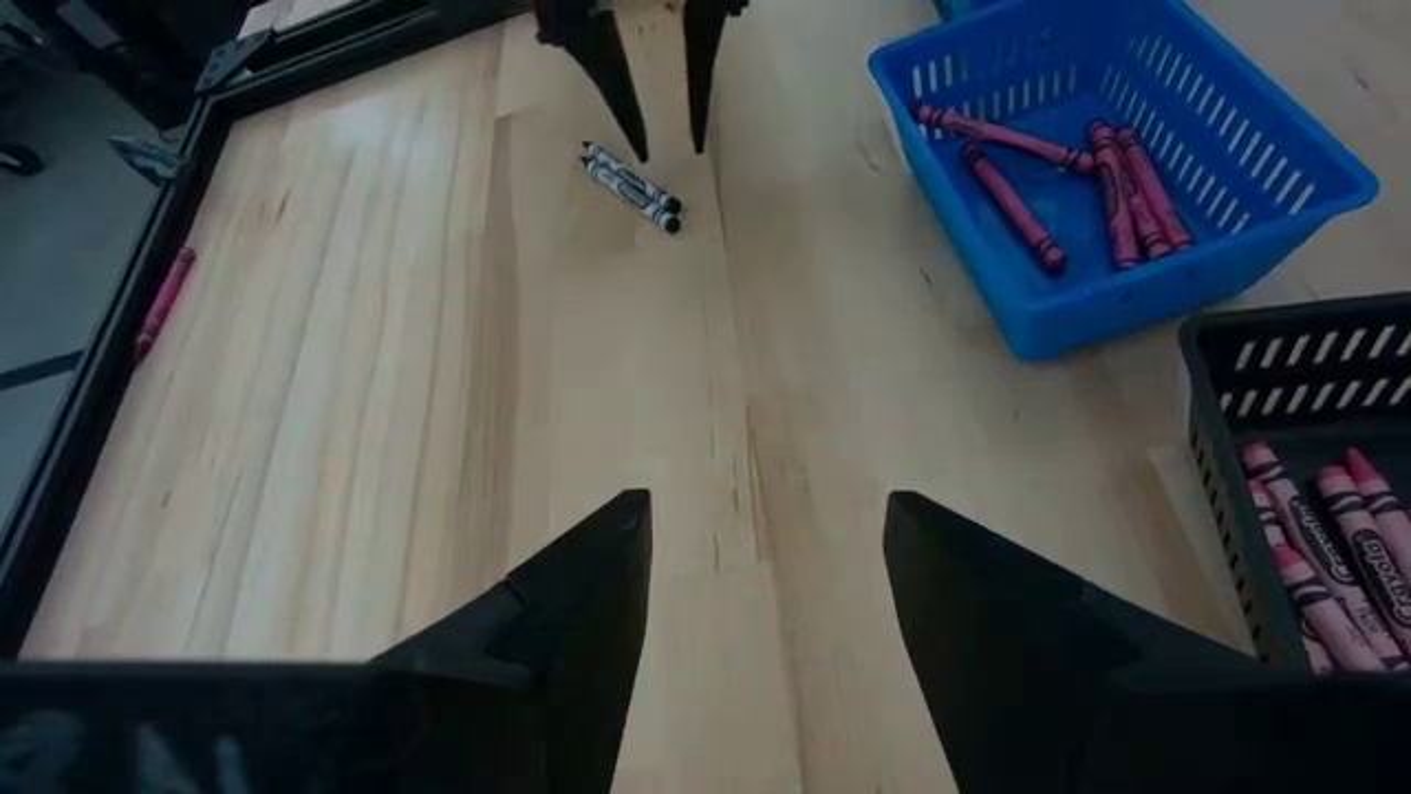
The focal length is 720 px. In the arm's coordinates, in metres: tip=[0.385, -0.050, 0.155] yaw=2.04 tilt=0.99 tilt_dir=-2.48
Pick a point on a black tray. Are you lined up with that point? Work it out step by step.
Black tray: at (1301, 378)
Spot straight below the gripper: (880, 725)
Gap right in the picture ≈ 0.146 m
Gap up in the picture ≈ 0.086 m
Picture right, in the arm's axes = (cos(yaw), sin(yaw)) = (cos(2.04), sin(2.04)) = (-0.452, 0.892)
Picture up, in the arm's axes = (-sin(yaw), cos(yaw)) = (-0.892, -0.452)
Move = gap right · picture right + gap up · picture up = 0.146 · (-0.452, 0.892) + 0.086 · (-0.892, -0.452) = (-0.143, 0.091) m
Goal = tip + move = (0.385, -0.050) + (-0.143, 0.091) = (0.242, 0.041) m
Length of the move = √((-0.143)² + 0.091²) = 0.169 m
Lined up (within 0.02 m)? 0.169 ≥ 0.02, so no
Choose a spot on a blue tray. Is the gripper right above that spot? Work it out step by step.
Blue tray: at (1054, 316)
Spot straight below the gripper: (880, 725)
Gap right in the picture ≈ 0.078 m
Gap up in the picture ≈ 0.113 m
Picture right, in the arm's axes = (cos(yaw), sin(yaw)) = (cos(2.04), sin(2.04)) = (-0.452, 0.892)
Picture up, in the arm's axes = (-sin(yaw), cos(yaw)) = (-0.892, -0.452)
Move = gap right · picture right + gap up · picture up = 0.078 · (-0.452, 0.892) + 0.113 · (-0.892, -0.452) = (-0.136, 0.018) m
Goal = tip + move = (0.385, -0.050) + (-0.136, 0.018) = (0.249, -0.032) m
Length of the move = √((-0.136)² + 0.018²) = 0.137 m
Lined up (within 0.02 m)? 0.137 ≥ 0.02, so no
